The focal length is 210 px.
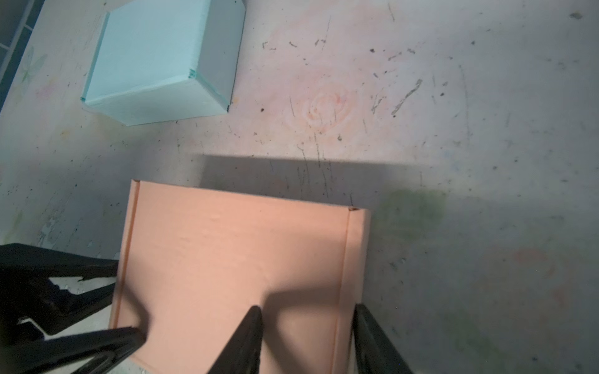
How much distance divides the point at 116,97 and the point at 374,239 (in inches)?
9.87

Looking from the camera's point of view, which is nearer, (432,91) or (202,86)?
(432,91)

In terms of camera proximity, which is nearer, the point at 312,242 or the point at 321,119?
the point at 312,242

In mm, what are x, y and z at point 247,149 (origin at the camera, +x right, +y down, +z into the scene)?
(-49, -37, 179)

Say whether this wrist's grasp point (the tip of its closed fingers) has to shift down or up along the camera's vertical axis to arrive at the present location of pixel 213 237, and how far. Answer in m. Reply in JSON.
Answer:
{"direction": "up", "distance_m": 0.029}

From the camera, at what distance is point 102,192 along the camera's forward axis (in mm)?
242

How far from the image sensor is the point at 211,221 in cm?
11.3

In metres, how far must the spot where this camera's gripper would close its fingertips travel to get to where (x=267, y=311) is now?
0.016

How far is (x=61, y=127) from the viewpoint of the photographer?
310mm

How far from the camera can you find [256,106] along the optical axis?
0.607 feet

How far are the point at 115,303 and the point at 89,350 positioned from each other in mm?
34

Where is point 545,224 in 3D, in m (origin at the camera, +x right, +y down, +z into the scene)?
(0.120, 0.013, 0.105)

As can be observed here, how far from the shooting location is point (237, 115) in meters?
0.190

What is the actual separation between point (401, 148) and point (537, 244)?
80 millimetres

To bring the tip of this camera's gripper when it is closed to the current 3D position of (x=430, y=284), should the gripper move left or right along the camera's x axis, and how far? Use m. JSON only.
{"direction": "right", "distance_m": 0.071}

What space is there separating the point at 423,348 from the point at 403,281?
0.032 m

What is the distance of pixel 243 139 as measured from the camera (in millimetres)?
183

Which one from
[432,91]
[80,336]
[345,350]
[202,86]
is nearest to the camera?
[345,350]

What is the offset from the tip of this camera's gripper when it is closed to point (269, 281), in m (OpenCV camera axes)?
(-0.015, -0.014, 0.003)

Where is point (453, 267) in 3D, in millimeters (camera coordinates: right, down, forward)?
(81, 37, 115)

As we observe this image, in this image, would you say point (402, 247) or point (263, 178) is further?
point (263, 178)

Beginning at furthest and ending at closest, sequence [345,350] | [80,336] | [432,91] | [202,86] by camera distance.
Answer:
[202,86], [432,91], [80,336], [345,350]

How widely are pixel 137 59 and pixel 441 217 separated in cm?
27.0

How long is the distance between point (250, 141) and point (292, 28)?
10.3 cm

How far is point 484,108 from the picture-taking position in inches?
4.90

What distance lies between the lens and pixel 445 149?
127 millimetres

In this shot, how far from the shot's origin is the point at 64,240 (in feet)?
0.820
